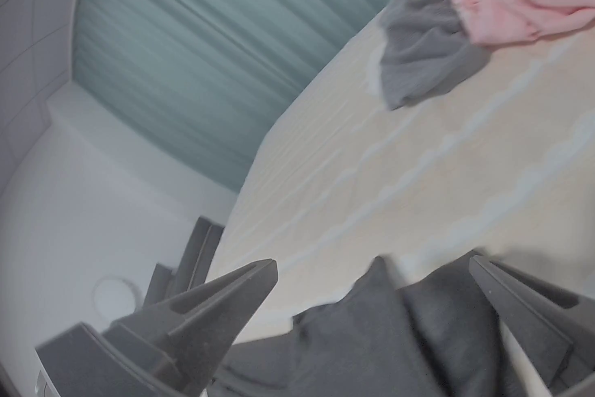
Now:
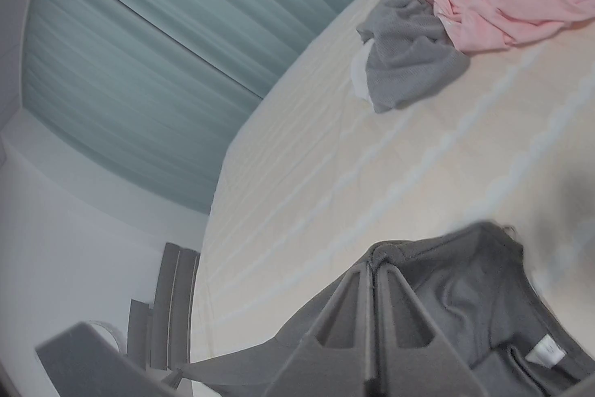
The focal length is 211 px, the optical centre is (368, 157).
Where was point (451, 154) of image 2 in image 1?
[449, 160]
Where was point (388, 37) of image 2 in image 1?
[397, 29]
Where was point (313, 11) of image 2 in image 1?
[354, 9]
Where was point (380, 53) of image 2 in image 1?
[390, 46]
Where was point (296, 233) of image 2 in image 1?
[296, 223]
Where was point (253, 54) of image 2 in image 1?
[295, 48]
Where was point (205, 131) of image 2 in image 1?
[245, 118]
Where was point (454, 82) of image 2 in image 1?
[469, 78]
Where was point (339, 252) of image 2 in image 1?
[324, 249]
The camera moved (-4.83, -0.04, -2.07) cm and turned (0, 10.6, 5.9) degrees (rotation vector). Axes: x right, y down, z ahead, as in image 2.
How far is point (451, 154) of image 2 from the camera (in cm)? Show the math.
Match in image 1: (449, 160)
Lens distortion: small
Without the rotation = (449, 160) rotated by (0, -10.6, -5.9) degrees = (407, 154)
Disparity in x = 407 - 451 = -44 px
Pixels from centre = 407 - 368 = 39 px
Depth = (focal length · move right - pixels from centre · move ahead) / disparity = (211 · (-4.83) - 39 · (-2.07)) / (-44) = (-1019.13 - (-80.73)) / (-44) = -938.4 / (-44) = 21.3 cm
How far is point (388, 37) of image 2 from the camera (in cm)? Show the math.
Match in image 1: (397, 29)
Lens distortion: too large to triangulate
Depth ≈ 25.3 cm
